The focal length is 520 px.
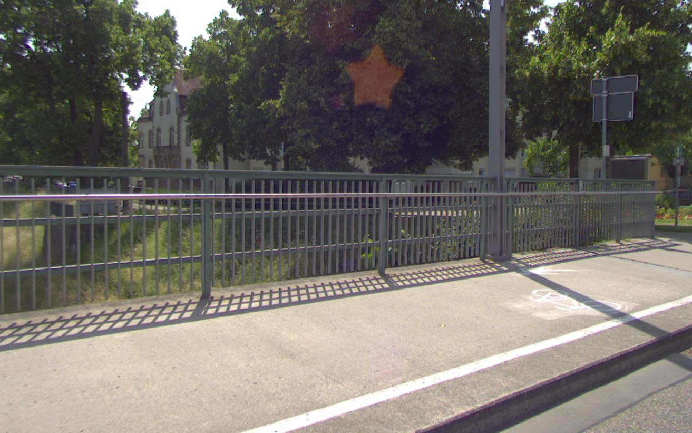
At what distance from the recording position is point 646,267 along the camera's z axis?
8052 millimetres

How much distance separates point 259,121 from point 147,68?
10043mm

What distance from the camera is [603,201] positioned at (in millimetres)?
10390

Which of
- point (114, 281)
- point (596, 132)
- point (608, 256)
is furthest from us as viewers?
point (114, 281)

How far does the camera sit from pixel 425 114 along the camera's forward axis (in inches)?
735

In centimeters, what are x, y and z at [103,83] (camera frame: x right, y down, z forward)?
(-1741, -920, 3684)

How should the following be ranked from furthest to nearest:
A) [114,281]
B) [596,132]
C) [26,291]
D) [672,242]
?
[26,291] > [114,281] > [596,132] > [672,242]

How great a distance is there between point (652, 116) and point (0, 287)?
31.3 m

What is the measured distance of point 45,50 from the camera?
31689 mm

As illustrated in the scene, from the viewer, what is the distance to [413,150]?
2042cm

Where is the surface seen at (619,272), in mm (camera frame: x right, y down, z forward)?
(3889, 763, 7560)

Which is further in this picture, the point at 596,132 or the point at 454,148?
the point at 454,148

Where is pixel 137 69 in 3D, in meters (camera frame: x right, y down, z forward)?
(-12.11, -8.22, 29.78)

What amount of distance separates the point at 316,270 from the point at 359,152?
4.46 meters

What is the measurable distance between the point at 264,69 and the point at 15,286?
1786 centimetres

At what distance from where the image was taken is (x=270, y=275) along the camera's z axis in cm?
1841

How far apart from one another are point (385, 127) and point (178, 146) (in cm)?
4430

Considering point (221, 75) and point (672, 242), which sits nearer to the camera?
point (672, 242)

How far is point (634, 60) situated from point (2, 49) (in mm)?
31402

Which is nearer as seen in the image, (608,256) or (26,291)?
(608,256)

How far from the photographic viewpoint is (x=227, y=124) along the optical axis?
31435 mm

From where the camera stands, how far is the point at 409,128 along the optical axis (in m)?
18.9

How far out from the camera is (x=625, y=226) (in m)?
11.0
